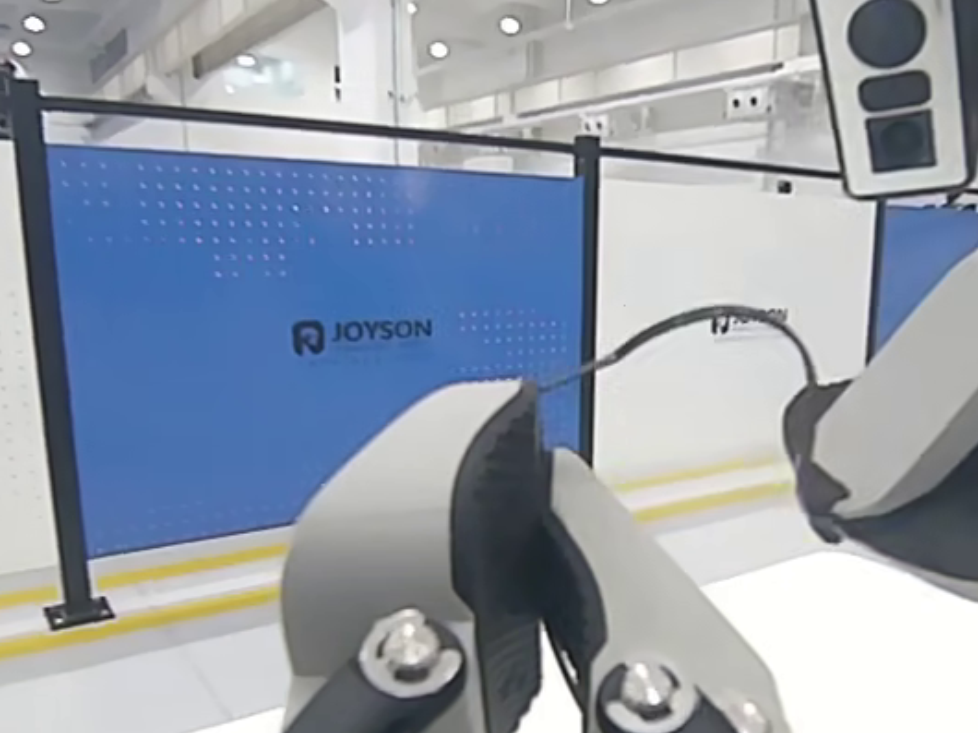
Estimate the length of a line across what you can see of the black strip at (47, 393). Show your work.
Actual size ≈ 115.4 cm
Opposite edges: (4, 78), (80, 625)
Apparent size = √((80 − 4)² + (625 − 78)²) = 552 px
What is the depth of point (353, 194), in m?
2.168
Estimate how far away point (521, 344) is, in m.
2.520
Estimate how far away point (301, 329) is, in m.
2.160
